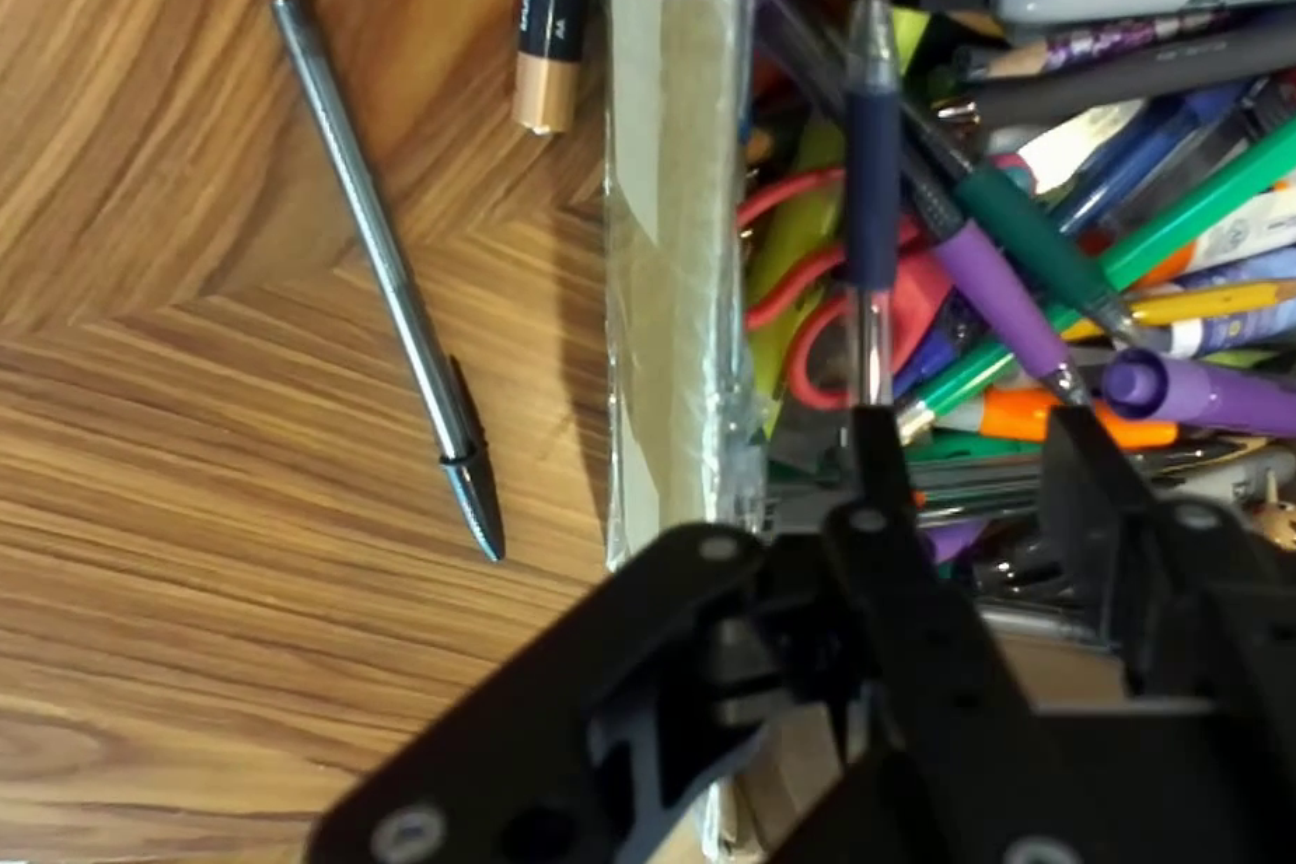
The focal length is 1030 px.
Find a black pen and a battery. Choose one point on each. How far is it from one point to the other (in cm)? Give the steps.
Black pen: at (378, 254), depth ≈ 24.0 cm
Battery: at (556, 18), depth ≈ 22.4 cm
Offset in the image plane ≈ 6.7 cm
Depth offset = 24.0 − 22.4 = 1.6 cm
Distance = √(offset in the image plane² + depth offset²) = √(6.7² + 1.6²) = 6.9 cm
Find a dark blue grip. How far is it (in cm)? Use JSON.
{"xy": [874, 171], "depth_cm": 19.0}
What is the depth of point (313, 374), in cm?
25.0
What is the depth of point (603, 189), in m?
0.256
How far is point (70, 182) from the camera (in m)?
0.218
